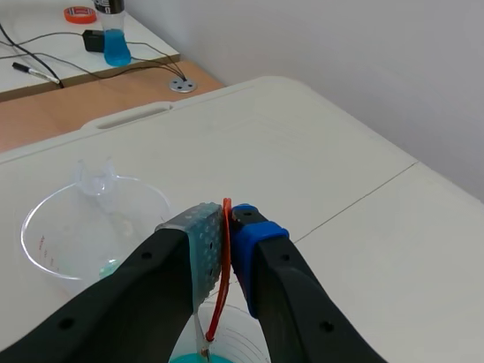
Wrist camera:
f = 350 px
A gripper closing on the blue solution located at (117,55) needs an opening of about 5.8 cm.
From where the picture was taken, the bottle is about 84.2 cm away.
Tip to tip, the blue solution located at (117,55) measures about 8.8 cm.
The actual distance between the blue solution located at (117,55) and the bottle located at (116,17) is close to 9.7 cm.
